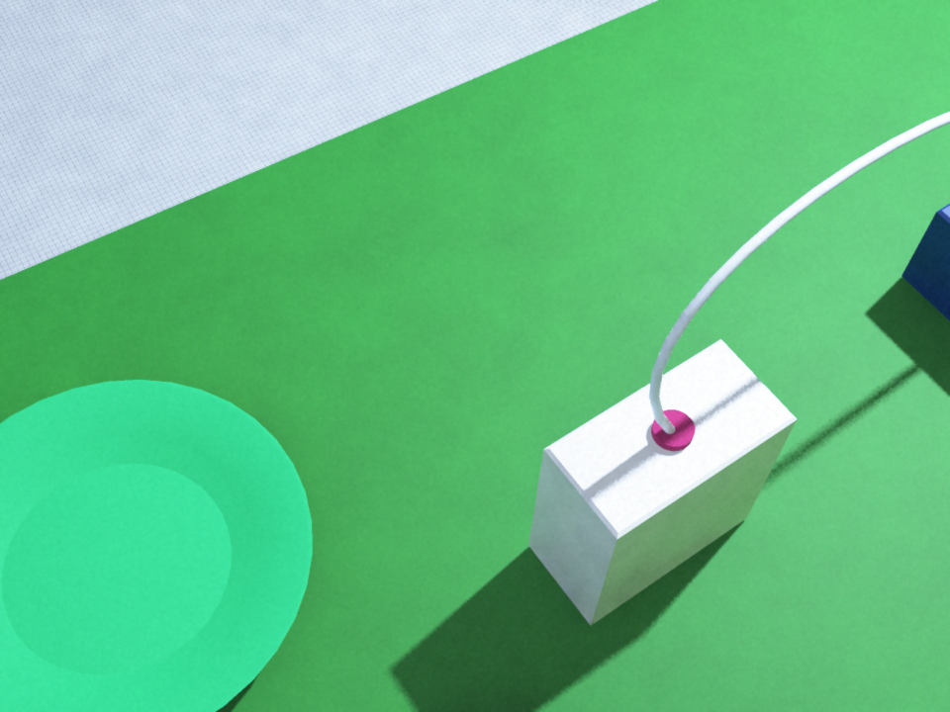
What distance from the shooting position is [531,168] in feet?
2.926

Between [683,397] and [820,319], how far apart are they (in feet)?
0.738

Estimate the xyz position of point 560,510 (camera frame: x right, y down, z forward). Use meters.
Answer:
(0.046, 0.082, 0.653)

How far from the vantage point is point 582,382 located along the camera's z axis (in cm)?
79.6

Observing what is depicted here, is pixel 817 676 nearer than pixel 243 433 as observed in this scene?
Yes

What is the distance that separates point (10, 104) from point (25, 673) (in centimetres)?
154.4

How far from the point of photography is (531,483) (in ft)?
2.481

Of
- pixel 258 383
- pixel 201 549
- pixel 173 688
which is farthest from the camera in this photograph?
pixel 258 383

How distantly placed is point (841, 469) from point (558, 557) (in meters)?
0.200

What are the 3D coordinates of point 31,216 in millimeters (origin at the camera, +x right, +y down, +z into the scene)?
(-682, -215, 1887)

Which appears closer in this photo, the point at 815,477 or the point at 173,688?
the point at 173,688

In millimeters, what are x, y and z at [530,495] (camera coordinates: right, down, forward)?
(34, 86, 751)

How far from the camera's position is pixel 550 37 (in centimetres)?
212.5

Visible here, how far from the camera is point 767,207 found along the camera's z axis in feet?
2.882

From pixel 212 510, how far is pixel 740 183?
1.444ft

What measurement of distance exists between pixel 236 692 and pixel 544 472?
20.5 centimetres

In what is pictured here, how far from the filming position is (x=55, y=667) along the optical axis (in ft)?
2.239

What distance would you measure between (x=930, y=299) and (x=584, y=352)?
0.241 metres

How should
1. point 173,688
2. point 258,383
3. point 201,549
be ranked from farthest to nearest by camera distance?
1. point 258,383
2. point 201,549
3. point 173,688

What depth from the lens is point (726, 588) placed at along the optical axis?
2.370ft

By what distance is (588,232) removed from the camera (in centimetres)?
86.2

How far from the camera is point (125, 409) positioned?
75.8cm

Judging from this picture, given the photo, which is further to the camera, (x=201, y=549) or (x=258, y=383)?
(x=258, y=383)
